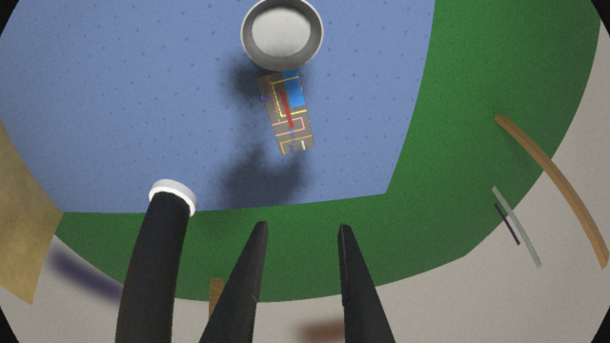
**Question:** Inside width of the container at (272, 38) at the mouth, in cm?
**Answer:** 6.5

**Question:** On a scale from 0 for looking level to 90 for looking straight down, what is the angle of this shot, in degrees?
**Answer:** 46

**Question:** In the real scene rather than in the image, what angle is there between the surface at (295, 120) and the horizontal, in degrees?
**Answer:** 0

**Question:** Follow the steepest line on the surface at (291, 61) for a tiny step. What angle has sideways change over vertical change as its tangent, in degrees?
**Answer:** 6

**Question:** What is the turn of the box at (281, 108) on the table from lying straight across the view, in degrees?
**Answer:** 78

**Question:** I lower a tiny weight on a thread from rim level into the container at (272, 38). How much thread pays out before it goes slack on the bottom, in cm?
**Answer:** 3.9

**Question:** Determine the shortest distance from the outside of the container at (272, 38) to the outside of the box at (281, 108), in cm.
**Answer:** 0.7

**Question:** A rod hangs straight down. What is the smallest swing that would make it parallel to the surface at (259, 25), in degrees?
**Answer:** 89

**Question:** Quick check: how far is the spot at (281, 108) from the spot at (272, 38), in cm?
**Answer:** 7.7

